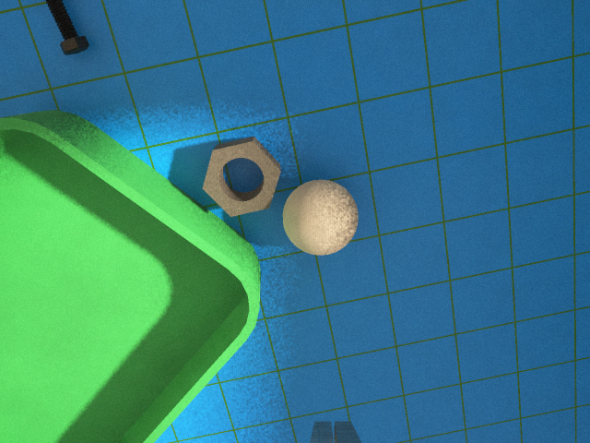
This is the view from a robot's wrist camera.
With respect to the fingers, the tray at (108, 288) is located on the left.
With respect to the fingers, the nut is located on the left.
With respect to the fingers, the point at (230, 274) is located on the left.
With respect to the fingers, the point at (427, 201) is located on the right.
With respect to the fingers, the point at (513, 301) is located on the right.
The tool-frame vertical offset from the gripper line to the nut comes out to 2 centimetres up.
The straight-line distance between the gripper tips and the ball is 14 centimetres.
